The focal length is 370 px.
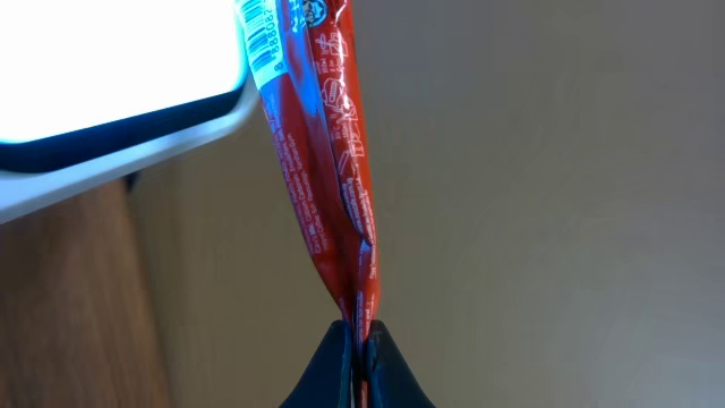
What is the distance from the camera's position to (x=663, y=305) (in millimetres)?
221

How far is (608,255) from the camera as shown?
212 millimetres

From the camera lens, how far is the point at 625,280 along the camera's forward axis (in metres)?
0.217

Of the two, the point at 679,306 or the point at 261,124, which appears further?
the point at 679,306

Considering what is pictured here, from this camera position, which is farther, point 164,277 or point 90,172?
point 164,277

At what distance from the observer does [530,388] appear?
24.5 centimetres

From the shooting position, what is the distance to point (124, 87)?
0.269 feet

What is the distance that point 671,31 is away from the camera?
0.174 m

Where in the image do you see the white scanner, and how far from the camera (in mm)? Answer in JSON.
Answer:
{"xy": [113, 68], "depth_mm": 79}

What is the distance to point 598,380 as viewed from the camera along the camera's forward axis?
0.241 m

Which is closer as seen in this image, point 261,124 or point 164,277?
point 261,124

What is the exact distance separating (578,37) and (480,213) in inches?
3.87

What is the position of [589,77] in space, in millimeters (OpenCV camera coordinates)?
(115, -62, 181)

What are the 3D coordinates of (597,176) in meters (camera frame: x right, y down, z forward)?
(0.129, -0.014, 0.197)

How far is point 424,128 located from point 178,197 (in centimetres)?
14.1

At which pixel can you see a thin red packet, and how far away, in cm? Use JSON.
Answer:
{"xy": [323, 147], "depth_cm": 8.1}

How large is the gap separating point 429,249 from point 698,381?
20.3 centimetres

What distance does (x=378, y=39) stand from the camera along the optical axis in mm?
178

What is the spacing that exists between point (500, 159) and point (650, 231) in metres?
0.100
